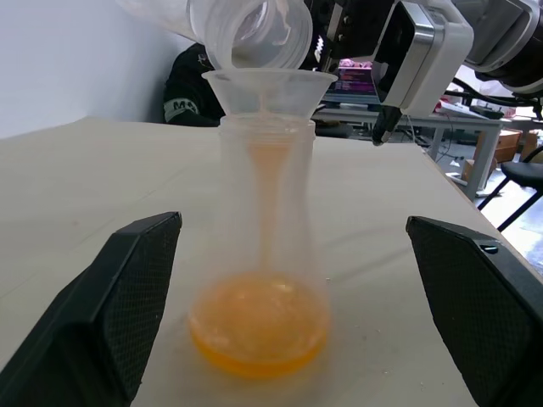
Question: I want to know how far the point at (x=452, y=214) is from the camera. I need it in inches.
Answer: 15.4

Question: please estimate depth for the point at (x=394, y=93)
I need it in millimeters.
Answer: 164

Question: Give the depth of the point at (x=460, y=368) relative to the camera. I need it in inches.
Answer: 2.9

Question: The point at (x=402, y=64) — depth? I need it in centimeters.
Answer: 15.3

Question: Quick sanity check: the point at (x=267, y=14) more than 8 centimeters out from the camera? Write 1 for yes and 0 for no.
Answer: 1

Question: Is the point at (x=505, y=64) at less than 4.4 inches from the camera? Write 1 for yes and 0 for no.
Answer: 0

